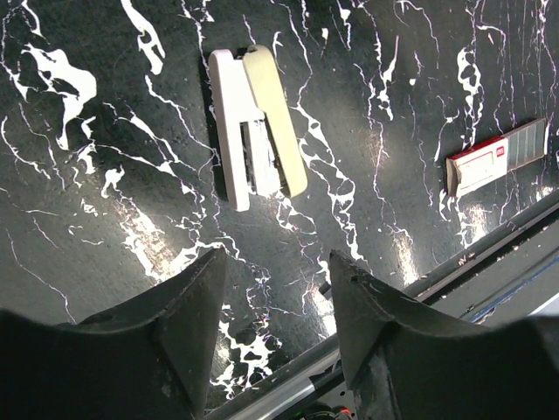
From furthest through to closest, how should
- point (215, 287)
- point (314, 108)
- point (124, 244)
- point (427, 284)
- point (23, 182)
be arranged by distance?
point (427, 284) → point (314, 108) → point (124, 244) → point (23, 182) → point (215, 287)

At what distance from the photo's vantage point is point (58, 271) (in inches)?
9.03

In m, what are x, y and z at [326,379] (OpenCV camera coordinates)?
(0.048, 0.177, 0.361)

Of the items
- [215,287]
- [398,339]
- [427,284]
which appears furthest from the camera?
[427,284]

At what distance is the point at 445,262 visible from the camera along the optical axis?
14.99 inches

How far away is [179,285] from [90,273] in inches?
6.83

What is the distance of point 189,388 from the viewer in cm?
9.3

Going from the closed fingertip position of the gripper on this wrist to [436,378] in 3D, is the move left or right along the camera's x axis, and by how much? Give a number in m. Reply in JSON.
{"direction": "right", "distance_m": 0.027}

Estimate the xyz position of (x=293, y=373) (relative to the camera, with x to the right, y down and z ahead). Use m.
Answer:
(0.013, 0.162, 0.344)

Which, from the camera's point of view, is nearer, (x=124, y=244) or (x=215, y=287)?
(x=215, y=287)

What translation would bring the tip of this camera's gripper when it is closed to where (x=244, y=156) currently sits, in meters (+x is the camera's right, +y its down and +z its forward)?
(-0.024, -0.060, 0.095)

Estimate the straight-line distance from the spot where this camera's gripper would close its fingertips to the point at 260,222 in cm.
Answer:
12.7

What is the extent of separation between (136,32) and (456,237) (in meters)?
0.348

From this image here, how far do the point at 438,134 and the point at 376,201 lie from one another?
8.5cm

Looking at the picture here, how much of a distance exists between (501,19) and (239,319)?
13.90 inches

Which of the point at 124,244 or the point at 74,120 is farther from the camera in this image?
the point at 124,244

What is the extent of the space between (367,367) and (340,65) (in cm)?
23.1

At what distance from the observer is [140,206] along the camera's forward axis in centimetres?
23.6

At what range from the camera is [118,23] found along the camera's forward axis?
20.0 cm

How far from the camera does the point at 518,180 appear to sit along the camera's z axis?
0.375 metres

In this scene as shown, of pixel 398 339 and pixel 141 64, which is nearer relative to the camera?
pixel 398 339

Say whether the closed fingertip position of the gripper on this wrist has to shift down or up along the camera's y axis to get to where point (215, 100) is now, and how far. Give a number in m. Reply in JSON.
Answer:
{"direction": "up", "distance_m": 0.092}

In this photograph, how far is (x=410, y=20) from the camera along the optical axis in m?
0.269

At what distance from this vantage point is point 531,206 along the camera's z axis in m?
0.398

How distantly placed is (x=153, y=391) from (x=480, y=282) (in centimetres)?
42.9

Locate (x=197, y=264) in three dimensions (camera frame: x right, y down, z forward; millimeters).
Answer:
(-30, 18, 122)

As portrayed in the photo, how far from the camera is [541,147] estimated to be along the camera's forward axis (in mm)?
357
